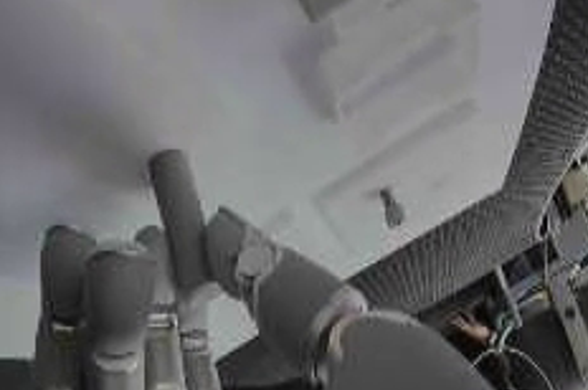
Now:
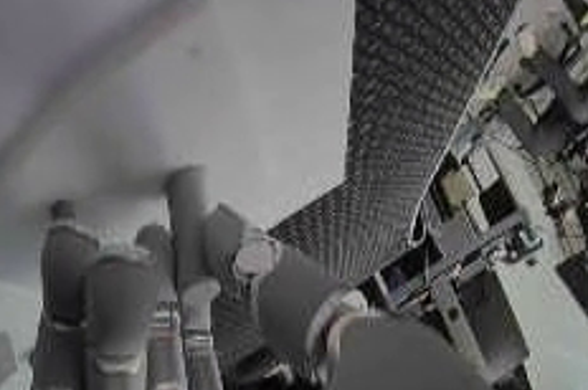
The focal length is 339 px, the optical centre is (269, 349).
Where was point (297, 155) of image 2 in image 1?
[483, 174]
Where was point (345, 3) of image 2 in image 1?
[525, 101]
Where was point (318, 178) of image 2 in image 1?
[488, 187]
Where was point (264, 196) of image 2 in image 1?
[459, 197]
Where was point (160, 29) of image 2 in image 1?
[455, 118]
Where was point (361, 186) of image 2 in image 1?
[510, 192]
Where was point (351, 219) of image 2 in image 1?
[498, 215]
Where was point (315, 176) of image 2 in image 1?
[488, 186]
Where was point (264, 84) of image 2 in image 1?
[481, 140]
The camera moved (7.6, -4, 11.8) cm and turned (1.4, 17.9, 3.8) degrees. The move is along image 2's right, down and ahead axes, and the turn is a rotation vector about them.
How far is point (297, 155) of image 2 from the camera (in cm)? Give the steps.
In image 1: (483, 174)
Lens distortion: too large to triangulate
Estimated depth ≈ 17.1 cm
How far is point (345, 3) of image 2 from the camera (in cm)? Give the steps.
In image 1: (525, 101)
Lens distortion: too large to triangulate
Estimated depth ≈ 9.5 cm
